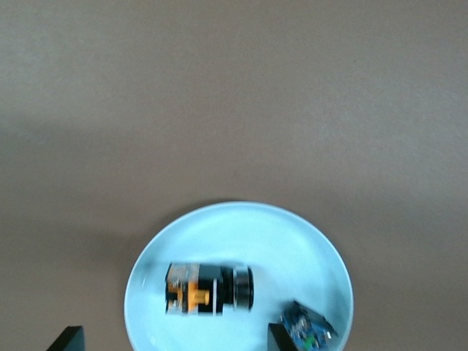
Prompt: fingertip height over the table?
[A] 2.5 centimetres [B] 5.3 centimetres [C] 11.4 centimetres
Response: C

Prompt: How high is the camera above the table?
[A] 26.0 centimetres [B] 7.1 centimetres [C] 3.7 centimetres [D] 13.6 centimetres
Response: A

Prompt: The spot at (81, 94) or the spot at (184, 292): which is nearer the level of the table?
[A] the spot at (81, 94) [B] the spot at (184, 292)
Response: A

